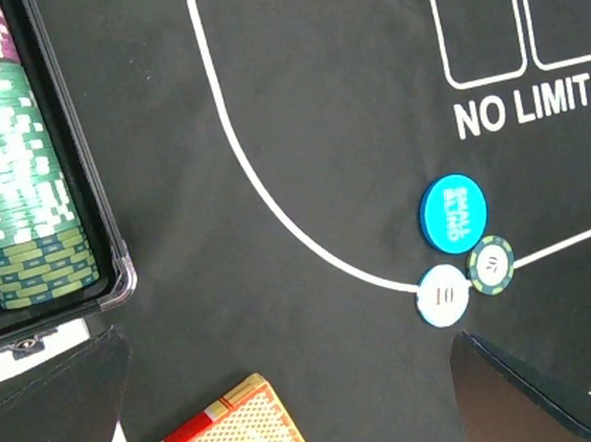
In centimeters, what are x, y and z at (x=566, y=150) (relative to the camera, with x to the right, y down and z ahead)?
(19.7, -5.1, 40.2)

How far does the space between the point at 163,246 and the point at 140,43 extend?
10.0cm

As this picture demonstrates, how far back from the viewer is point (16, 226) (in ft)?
0.707

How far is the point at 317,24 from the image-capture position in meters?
0.321

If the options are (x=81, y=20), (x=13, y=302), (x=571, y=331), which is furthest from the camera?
(x=571, y=331)

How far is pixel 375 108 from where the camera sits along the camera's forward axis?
0.336m

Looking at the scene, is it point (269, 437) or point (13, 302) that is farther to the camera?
point (269, 437)

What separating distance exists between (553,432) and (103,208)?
20.2cm

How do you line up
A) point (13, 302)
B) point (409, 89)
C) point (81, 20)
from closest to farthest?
point (13, 302), point (81, 20), point (409, 89)

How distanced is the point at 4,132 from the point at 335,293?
0.617 ft

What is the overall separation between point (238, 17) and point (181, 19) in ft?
0.099

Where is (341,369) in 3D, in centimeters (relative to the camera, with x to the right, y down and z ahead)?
(2.8, 8.9, 32.6)

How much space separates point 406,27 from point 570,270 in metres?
0.215

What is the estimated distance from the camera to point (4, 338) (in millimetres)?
222

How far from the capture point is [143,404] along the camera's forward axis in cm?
27.9

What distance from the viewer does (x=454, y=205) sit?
13.91 inches

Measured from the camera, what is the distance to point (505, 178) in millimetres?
378

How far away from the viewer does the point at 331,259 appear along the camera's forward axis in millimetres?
323

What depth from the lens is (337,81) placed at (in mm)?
326

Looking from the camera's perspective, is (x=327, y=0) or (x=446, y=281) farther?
(x=446, y=281)

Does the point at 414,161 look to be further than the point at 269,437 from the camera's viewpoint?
Yes

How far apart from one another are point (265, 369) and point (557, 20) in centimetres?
31.6

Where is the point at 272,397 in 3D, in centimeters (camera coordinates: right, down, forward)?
(-1.2, 9.3, 28.5)
